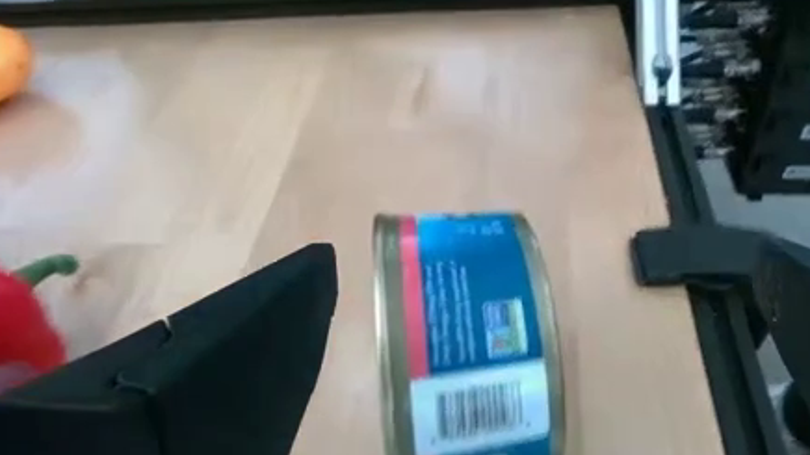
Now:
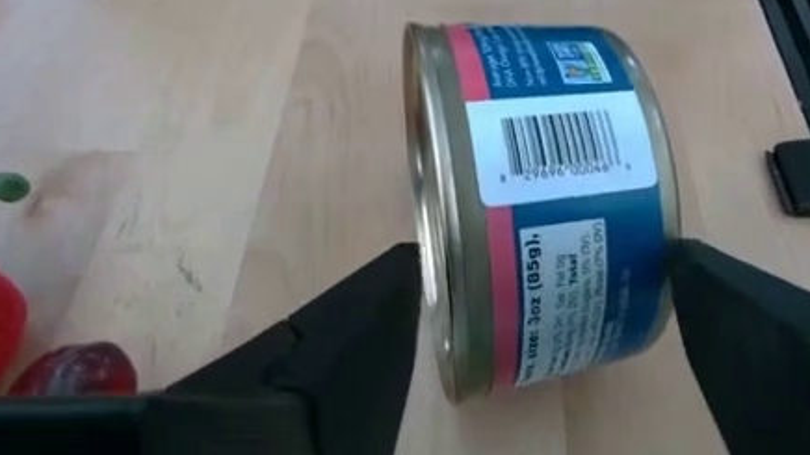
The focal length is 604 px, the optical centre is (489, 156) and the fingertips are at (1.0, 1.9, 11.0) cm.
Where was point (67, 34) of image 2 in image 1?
[119, 159]
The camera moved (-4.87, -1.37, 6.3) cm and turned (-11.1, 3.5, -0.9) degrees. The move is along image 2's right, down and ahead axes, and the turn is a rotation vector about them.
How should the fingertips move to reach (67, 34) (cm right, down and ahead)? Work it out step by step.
In image 1: (119, 159)
Lens distortion: small
With the camera's turn undone = (119, 159) rotated by (11.1, -3.5, 0.9) degrees = (59, 32)
Parallax in x = 59 - 67 = -8 px, too small to triangulate
Depth: about 24.2 cm
Right of the camera: about -17.1 cm
Down from the camera: about -5.0 cm
From the fingertips = (right, down, depth) - fingertips = (-17.1, -5.0, 24.2) - (1.0, 1.9, 11.0) = (-18.1, -6.9, 13.2) cm
If I closed now, would that point be between the fingertips? no
